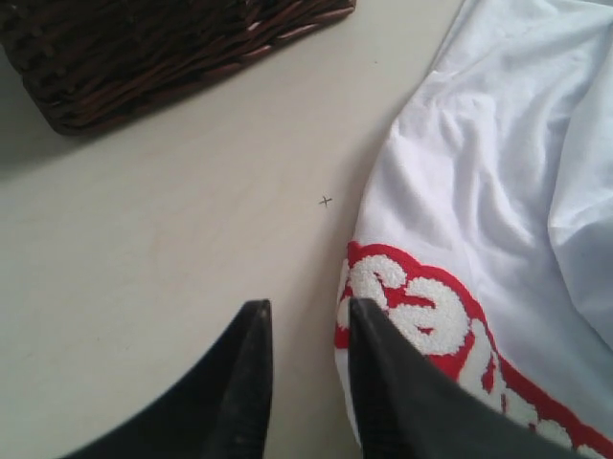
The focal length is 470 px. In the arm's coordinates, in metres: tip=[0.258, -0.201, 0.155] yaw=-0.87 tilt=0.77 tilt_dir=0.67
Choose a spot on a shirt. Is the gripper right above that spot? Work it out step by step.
Shirt: at (498, 172)
Spot straight below the gripper: (297, 377)
Error right in the image ~ 0.126 m
Error up in the image ~ 0.124 m
Image right, in the arm's axes = (cos(yaw), sin(yaw)) = (cos(-0.87), sin(-0.87)) = (0.645, -0.764)
Image up, in the arm's axes = (-sin(yaw), cos(yaw)) = (0.764, 0.645)
Move = error right * image right + error up * image up = 0.126 * (0.645, -0.764) + 0.124 * (0.764, 0.645) = (0.176, -0.016) m
Target = tip + move = (0.258, -0.201) + (0.176, -0.016) = (0.434, -0.217) m
Length of the move = sqrt(0.176**2 + (-0.016)**2) = 0.177 m
Lined up (within 0.02 m)? 0.177 >= 0.02, so no
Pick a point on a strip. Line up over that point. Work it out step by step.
Strip: at (421, 306)
Spot straight below the gripper: (297, 377)
Error right in the image ~ 0.059 m
Error up in the image ~ 0.030 m
Image right, in the arm's axes = (cos(yaw), sin(yaw)) = (cos(-0.87), sin(-0.87)) = (0.645, -0.764)
Image up, in the arm's axes = (-sin(yaw), cos(yaw)) = (0.764, 0.645)
Move = error right * image right + error up * image up = 0.059 * (0.645, -0.764) + 0.030 * (0.764, 0.645) = (0.061, -0.026) m
Target = tip + move = (0.258, -0.201) + (0.061, -0.026) = (0.319, -0.227) m
Length of the move = sqrt(0.061**2 + (-0.026)**2) = 0.066 m
Lined up before moving (within 0.02 m)? 0.066 >= 0.02, so no
